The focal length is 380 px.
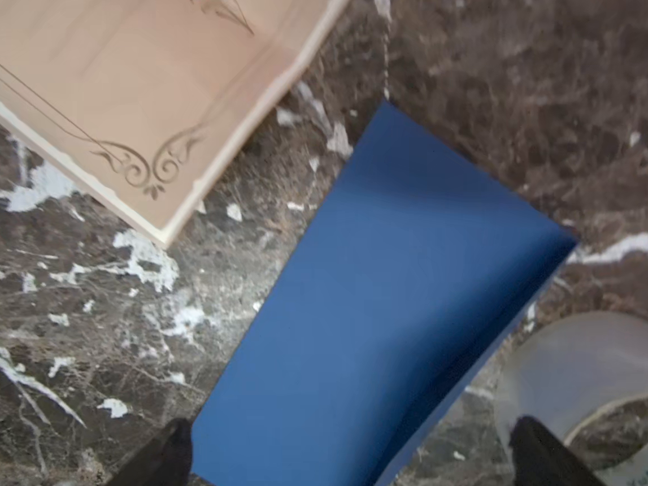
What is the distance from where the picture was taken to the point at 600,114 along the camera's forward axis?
0.154m

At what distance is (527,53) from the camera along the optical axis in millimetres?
152

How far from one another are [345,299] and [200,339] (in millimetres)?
82

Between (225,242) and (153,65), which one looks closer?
(153,65)

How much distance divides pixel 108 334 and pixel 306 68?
0.169m

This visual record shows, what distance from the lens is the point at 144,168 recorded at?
17.2 centimetres

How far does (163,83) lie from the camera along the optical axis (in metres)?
0.165

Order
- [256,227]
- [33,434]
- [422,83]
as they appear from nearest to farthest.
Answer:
1. [422,83]
2. [256,227]
3. [33,434]

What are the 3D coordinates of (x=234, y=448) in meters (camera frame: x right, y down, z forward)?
(-0.050, 0.109, 0.226)

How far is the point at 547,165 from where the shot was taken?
0.163 metres

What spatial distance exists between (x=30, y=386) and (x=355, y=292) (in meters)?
0.197

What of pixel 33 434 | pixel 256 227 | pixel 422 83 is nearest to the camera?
pixel 422 83

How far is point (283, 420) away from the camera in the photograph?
0.216 metres

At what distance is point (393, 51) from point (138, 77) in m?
0.110

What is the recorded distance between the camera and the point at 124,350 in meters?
0.220

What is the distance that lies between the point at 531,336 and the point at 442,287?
51 mm

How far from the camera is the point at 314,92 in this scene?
17.0 centimetres

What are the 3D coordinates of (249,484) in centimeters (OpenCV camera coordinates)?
(-4.2, 13.1, 23.1)

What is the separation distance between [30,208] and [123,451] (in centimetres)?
13.9

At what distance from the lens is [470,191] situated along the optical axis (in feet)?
0.554

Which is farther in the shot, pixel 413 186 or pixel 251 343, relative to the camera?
pixel 251 343

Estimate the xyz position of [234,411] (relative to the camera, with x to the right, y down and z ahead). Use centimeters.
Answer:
(-4.9, 8.6, 21.9)
